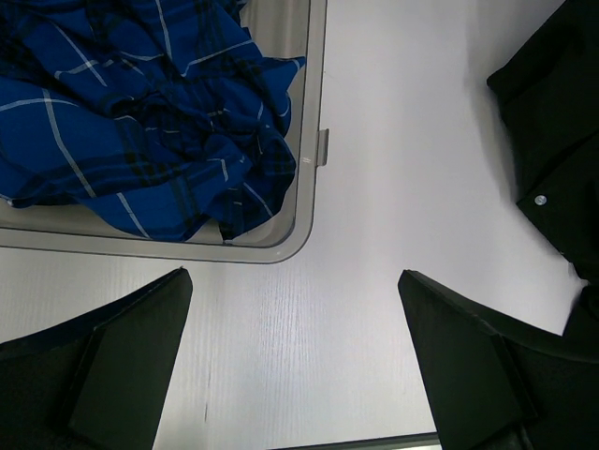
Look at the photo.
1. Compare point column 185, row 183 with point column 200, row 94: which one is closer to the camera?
point column 185, row 183
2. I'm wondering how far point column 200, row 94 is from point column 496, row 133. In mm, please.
397
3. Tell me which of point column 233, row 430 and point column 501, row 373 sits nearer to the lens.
point column 501, row 373
